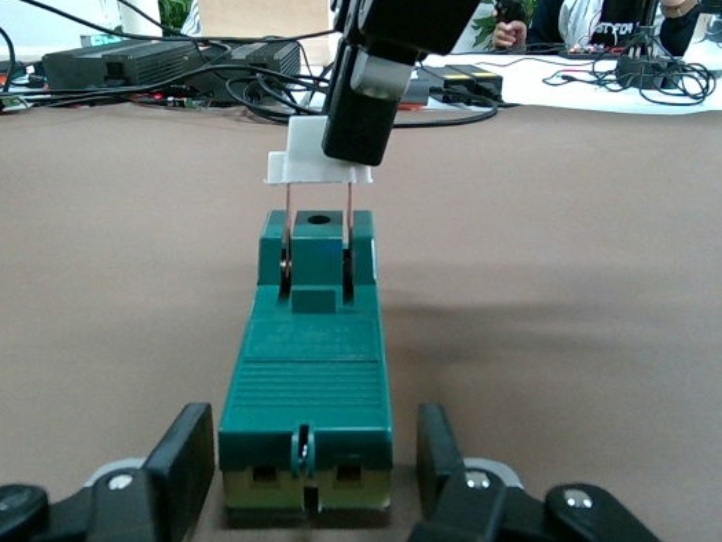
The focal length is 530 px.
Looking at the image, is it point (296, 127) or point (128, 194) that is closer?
point (296, 127)

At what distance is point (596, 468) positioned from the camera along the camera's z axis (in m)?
0.158

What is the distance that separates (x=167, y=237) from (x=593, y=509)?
0.850 ft

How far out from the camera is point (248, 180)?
38.8cm

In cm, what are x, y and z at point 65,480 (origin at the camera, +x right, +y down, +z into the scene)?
(-8.5, 6.0, 15.3)

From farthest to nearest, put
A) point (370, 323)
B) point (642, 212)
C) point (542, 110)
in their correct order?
point (542, 110)
point (642, 212)
point (370, 323)

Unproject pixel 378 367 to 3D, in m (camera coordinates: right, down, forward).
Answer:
(0.005, 0.027, 0.152)

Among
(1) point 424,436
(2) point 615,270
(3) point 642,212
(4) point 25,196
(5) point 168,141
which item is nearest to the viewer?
(1) point 424,436

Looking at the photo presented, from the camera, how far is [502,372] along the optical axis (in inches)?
7.77

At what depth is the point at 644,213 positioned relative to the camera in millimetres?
334

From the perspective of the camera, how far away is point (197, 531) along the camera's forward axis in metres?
0.139

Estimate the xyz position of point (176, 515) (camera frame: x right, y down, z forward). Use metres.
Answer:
(-0.043, 0.056, 0.124)

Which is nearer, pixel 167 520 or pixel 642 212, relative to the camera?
pixel 167 520

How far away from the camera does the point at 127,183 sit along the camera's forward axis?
0.380m

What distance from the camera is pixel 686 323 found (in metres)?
0.225

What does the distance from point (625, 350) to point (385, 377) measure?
11.4cm

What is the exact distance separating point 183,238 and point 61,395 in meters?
0.131

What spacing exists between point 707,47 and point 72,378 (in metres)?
1.073

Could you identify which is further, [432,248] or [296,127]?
[432,248]

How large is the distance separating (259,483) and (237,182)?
28.2 cm

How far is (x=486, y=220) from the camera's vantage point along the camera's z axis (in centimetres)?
32.5

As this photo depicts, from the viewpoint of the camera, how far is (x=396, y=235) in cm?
30.3

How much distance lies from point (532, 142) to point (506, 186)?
134 mm
